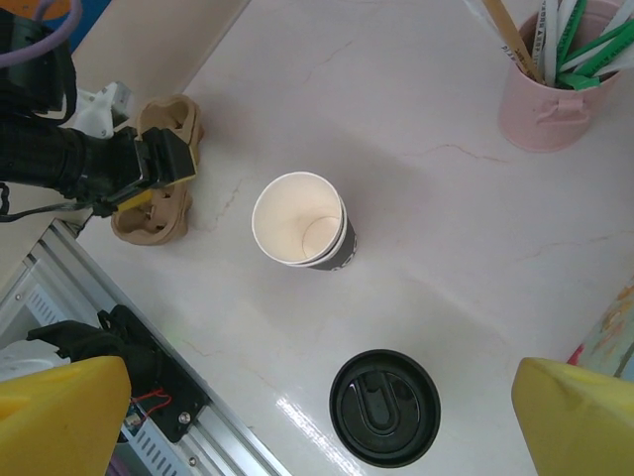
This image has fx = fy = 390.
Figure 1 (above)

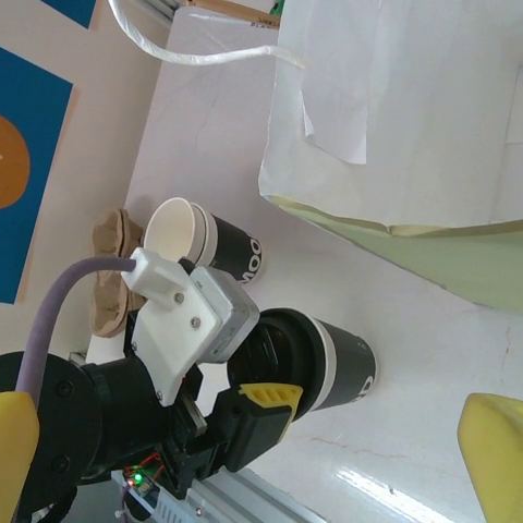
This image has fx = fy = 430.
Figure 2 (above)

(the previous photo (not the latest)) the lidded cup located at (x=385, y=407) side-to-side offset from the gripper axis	Right: 5.2 cm.
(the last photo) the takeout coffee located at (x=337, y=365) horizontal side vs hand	Right.
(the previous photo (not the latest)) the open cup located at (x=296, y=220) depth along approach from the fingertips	33.1 cm.
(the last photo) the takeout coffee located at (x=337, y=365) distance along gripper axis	18.8 cm.
